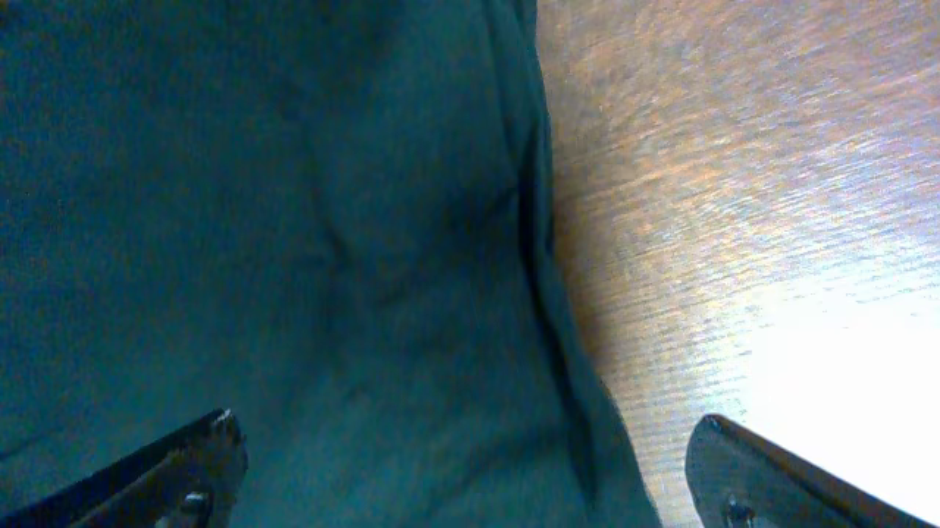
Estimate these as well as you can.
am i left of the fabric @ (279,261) No.
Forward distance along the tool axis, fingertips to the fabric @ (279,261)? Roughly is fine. Around 7 centimeters forward.
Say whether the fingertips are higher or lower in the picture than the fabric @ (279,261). In the picture, the fingertips appear lower than the fabric @ (279,261).
